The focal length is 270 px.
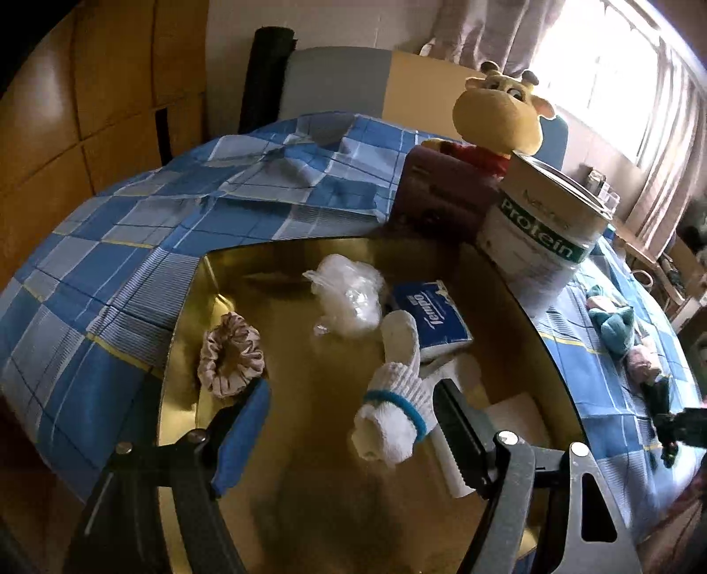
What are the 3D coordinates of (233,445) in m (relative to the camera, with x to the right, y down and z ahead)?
(-0.038, 0.045, 0.074)

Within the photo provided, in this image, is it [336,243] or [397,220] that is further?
[397,220]

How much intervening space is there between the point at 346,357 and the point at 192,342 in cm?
12.7

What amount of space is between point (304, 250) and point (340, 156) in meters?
0.376

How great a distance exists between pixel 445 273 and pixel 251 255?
0.674 ft

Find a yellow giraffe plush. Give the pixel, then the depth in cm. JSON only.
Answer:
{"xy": [499, 115], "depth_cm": 19.7}

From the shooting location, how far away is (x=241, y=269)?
0.248 metres

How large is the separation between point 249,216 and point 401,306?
0.263 metres

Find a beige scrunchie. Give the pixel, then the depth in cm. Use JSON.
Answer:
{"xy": [231, 354], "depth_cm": 20.7}

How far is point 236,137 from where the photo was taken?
0.573 meters

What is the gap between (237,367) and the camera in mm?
192

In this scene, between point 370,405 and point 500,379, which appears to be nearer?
point 370,405

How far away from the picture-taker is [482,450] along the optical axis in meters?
0.068

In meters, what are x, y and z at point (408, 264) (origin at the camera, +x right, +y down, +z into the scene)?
(0.061, -0.045, 0.277)

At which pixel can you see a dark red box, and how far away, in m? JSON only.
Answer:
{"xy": [442, 198], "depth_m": 0.272}

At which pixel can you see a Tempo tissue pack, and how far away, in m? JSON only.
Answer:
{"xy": [435, 317], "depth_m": 0.217}

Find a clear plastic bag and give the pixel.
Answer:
(348,298)

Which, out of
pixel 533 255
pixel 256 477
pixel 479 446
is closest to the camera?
pixel 479 446

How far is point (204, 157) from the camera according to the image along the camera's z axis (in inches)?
21.45

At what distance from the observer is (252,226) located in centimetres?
34.1

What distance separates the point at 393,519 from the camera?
0.453 feet

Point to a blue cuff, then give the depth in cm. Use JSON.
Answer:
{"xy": [396, 398], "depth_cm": 15.1}

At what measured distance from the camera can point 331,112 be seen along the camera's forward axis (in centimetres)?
61.7
